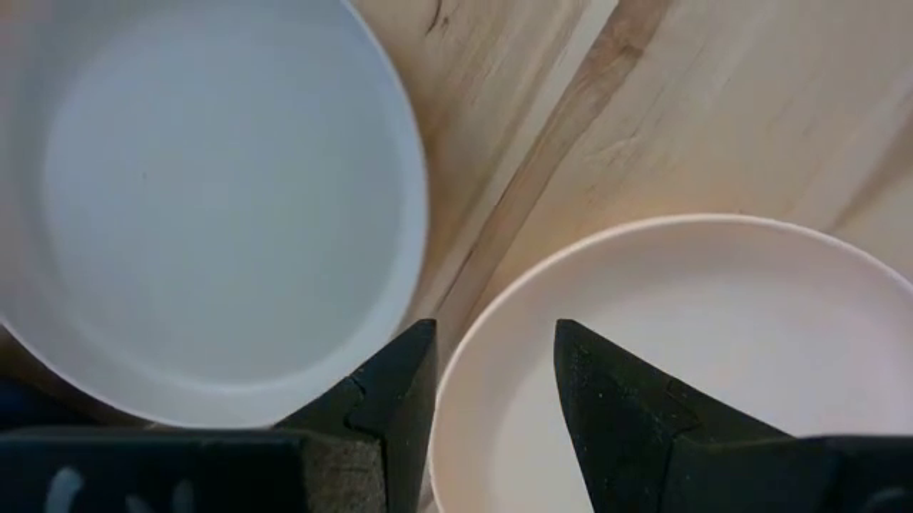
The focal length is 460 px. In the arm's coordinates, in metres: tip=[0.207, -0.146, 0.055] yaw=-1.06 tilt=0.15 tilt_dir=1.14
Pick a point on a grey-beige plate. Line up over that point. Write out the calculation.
Grey-beige plate: pixel (201, 201)
Where the gripper would land: (503, 285)
Offset right in the image ≈ -0.118 m
Offset up in the image ≈ 0.026 m
Image right, in the arm's axes = (cos(yaw), sin(yaw)) = (cos(-1.06), sin(-1.06)) = (0.489, -0.872)
Image up, in the arm's axes = (-sin(yaw), cos(yaw)) = (0.872, 0.489)
Move = offset right × image right + offset up × image up = -0.118 × (0.489, -0.872) + 0.026 × (0.872, 0.489) = (-0.035, 0.116) m
New position = tip + move = (0.207, -0.146) + (-0.035, 0.116) = (0.172, -0.030) m
Distance to move = √((-0.035)² + 0.116²) = 0.121 m
Lined up before moving (within 0.02 m)? 0.121 ≥ 0.02, so no
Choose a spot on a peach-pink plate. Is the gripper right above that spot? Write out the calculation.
Peach-pink plate: pixel (713, 372)
Where the gripper would land: (503, 285)
Offset right in the image ≈ 0.081 m
Offset up in the image ≈ -0.039 m
Image right, in the arm's axes = (cos(yaw), sin(yaw)) = (cos(-1.06), sin(-1.06)) = (0.489, -0.872)
Image up, in the arm's axes = (-sin(yaw), cos(yaw)) = (0.872, 0.489)
Move = offset right × image right + offset up × image up = 0.081 × (0.489, -0.872) + (-0.039) × (0.872, 0.489) = (0.006, -0.090) m
New position = tip + move = (0.207, -0.146) + (0.006, -0.090) = (0.213, -0.236) m
Distance to move = √(0.006² + (-0.090)²) = 0.090 m
Lined up (within 0.02 m)? 0.090 ≥ 0.02, so no
